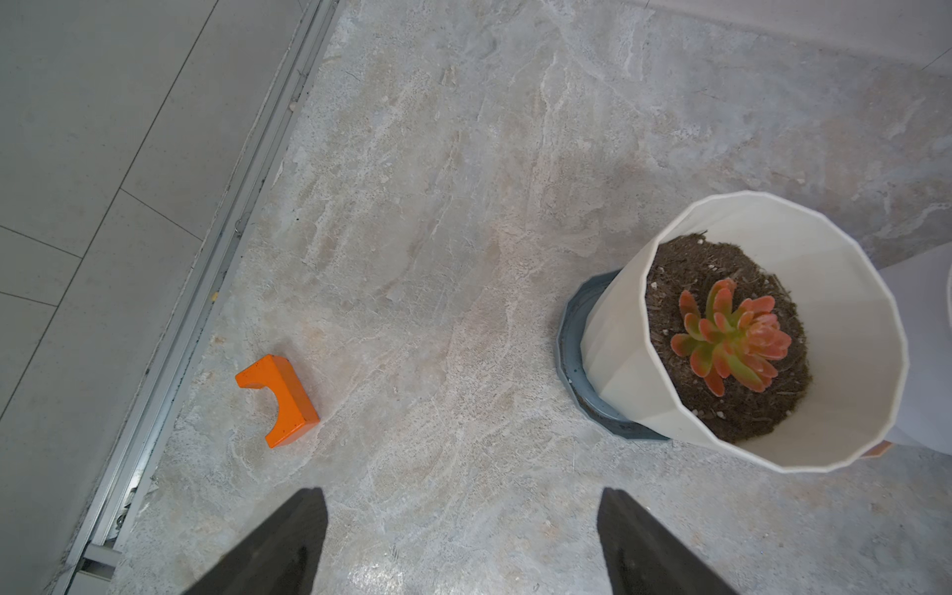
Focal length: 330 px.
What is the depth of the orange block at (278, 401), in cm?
24.3
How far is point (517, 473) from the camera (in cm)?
26.9
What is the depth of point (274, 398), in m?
0.28
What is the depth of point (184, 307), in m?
0.32
